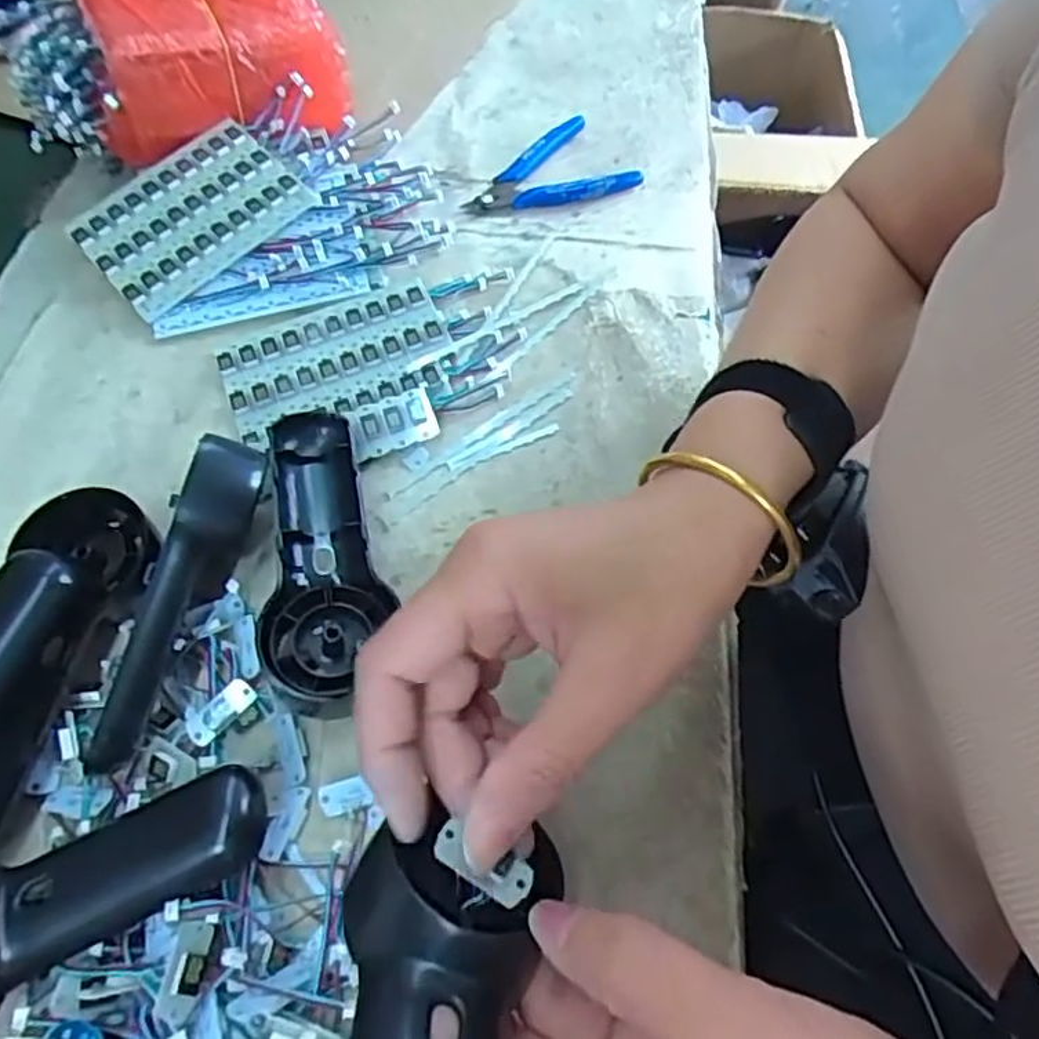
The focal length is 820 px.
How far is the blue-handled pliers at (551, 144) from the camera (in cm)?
54.8
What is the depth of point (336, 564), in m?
0.371
